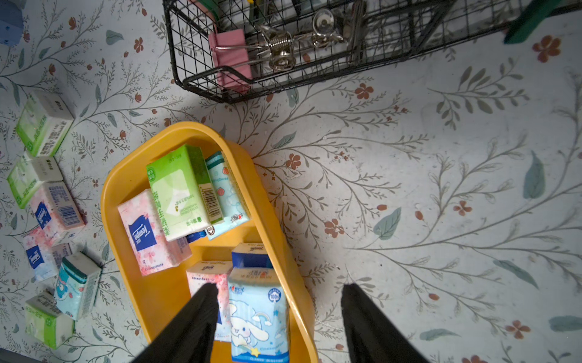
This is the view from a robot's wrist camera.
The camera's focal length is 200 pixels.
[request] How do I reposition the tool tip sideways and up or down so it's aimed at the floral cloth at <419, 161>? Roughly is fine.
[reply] Adjust 125 mm right and 16 mm up.
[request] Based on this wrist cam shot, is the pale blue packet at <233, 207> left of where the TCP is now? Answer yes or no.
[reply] Yes.
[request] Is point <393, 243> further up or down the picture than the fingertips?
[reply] Point <393, 243> is further up in the picture.
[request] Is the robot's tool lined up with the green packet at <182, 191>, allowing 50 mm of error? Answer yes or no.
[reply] No.
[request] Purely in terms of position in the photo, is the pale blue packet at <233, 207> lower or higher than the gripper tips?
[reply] The pale blue packet at <233, 207> is higher in the photo.
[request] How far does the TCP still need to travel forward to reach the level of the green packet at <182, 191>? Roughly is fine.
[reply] About 100 mm along the axis.
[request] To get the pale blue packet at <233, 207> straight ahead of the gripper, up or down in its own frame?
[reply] Move down.
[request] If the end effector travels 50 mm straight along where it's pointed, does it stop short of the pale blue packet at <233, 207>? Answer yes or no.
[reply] Yes.
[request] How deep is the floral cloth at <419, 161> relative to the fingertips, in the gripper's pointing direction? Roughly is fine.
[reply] That'd be 112 mm.
